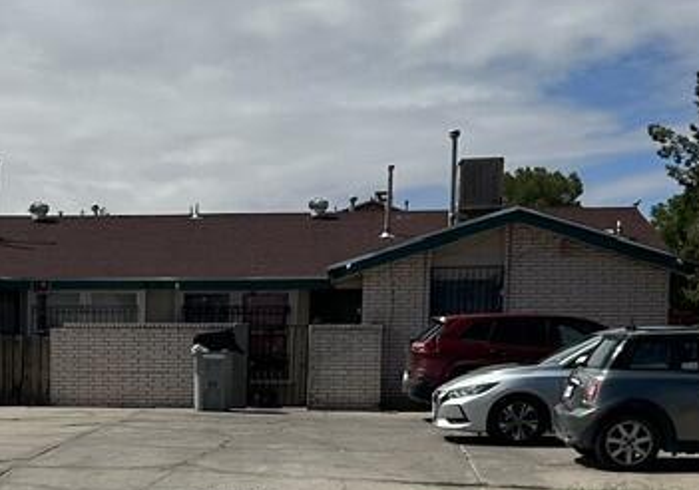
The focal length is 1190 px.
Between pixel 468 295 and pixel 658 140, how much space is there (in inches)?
392

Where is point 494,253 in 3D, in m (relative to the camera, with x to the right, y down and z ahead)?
(2.79, 0.16, 23.40)

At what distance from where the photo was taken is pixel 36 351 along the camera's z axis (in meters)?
23.7

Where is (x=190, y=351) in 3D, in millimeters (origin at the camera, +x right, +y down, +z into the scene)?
(-3067, 2051, 22935)

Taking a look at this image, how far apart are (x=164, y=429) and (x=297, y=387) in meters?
6.07

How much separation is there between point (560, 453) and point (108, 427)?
6748 mm

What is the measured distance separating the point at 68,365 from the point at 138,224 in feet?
22.3

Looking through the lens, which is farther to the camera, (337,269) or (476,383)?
(337,269)

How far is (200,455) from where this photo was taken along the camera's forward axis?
1451 cm

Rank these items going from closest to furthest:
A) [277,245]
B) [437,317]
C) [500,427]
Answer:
[500,427] < [437,317] < [277,245]

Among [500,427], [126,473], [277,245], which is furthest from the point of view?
[277,245]

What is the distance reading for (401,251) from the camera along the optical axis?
2300 cm

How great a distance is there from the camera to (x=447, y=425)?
16.2m

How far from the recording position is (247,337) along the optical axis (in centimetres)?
2401

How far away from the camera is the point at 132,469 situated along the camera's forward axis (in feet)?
43.5

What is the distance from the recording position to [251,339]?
24367 mm

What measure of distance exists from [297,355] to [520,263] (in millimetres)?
4670

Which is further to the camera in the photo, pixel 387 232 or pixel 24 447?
pixel 387 232

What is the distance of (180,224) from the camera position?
95.5 feet

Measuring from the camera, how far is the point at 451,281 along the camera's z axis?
23.5m

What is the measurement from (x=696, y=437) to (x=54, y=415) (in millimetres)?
11227

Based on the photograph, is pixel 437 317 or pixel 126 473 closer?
pixel 126 473

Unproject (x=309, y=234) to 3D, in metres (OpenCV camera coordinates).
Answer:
(-0.93, -0.26, 27.88)
